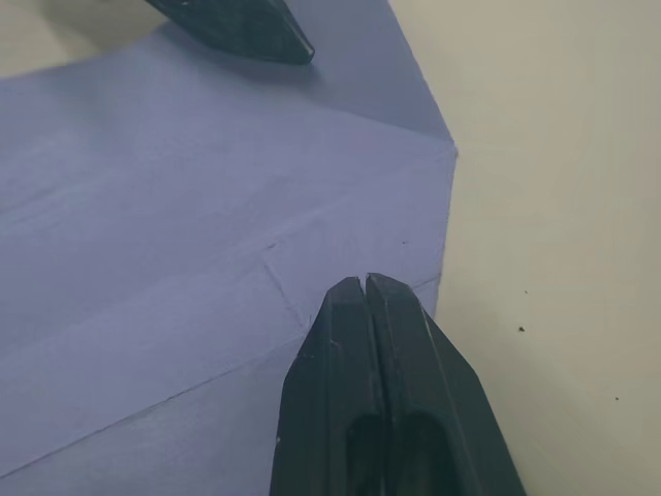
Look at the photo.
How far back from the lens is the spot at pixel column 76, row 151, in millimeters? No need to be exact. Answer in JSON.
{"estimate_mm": 115}
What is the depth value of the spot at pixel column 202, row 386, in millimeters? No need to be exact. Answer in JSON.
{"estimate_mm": 89}
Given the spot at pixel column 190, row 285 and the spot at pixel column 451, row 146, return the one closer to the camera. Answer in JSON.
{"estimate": "spot at pixel column 190, row 285"}
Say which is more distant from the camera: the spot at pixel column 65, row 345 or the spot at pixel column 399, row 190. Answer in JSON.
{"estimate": "spot at pixel column 399, row 190"}
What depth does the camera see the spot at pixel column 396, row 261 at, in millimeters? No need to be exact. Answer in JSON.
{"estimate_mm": 103}
